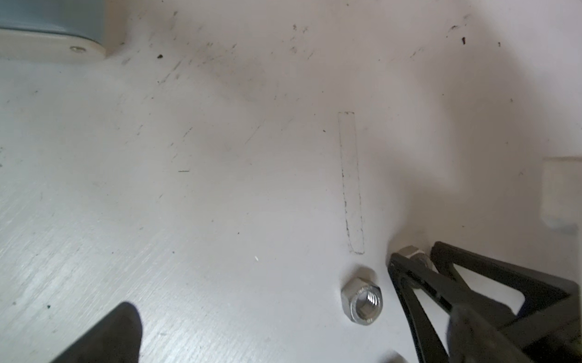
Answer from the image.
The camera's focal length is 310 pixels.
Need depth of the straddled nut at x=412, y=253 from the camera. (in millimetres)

224

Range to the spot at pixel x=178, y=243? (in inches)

7.0

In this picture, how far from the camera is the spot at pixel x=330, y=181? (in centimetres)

20.4

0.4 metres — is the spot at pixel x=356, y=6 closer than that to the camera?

yes

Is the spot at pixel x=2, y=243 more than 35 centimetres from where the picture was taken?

no

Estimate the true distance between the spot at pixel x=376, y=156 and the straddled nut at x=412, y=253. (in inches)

2.7

